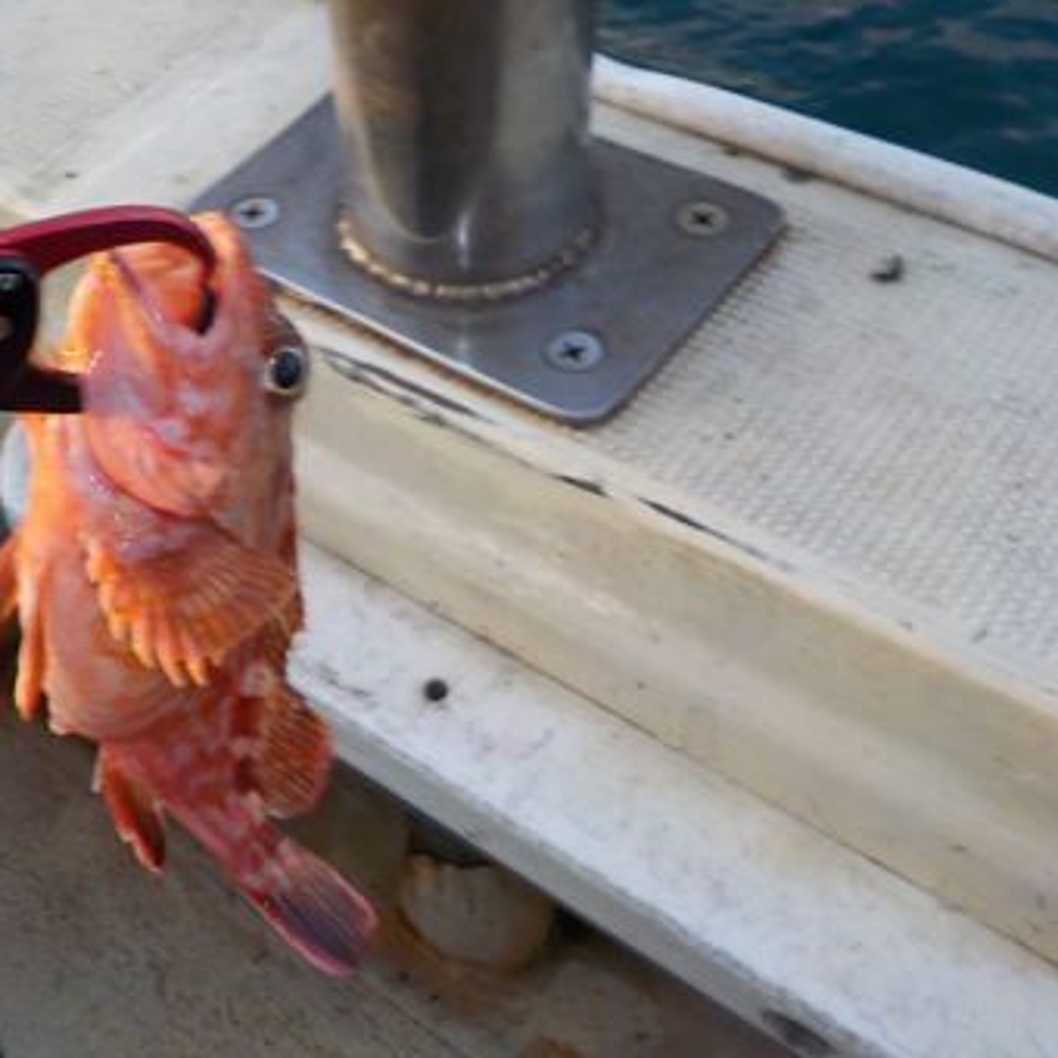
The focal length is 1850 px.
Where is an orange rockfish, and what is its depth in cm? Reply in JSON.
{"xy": [182, 577], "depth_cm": 47.1}
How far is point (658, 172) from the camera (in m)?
0.700
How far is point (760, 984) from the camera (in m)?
0.562
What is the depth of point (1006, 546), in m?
0.566
